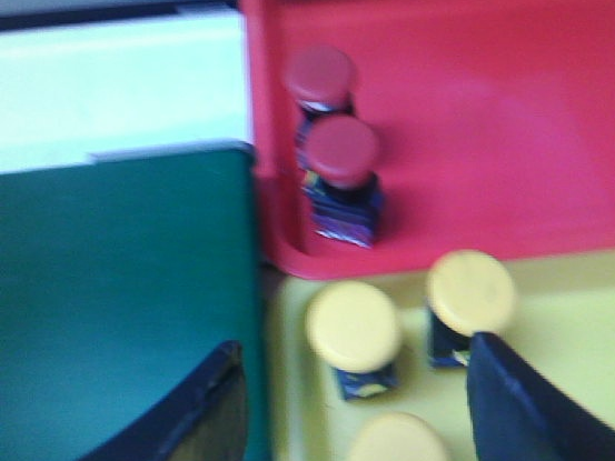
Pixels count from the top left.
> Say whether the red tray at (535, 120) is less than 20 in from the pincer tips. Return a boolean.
True
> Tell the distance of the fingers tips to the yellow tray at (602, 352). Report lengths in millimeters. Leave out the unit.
229
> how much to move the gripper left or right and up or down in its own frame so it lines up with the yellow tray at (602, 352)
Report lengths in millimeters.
131 right and 97 down
